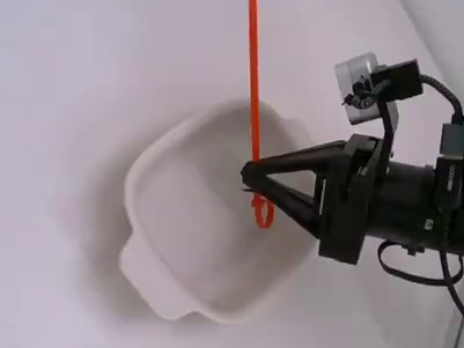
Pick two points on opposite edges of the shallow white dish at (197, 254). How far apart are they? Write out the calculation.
Physical size ≈ 14.3 cm
Edges: (161, 138), (246, 317)
Size in pixels = √((246 - 161)² + (317 - 138)²) = 198 px
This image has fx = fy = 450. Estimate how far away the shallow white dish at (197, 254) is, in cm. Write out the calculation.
Distance from the camera = focal length × physical size / size in pixels = 450 × 14.3 / 198 = 32.5 cm
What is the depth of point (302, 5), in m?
0.589
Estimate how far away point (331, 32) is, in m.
0.620
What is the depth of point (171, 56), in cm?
40.6
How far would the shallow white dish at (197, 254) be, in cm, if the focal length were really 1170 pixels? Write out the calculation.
Distance from the camera = focal length × physical size / size in pixels = 1170 × 14.3 / 198 = 84.5 cm
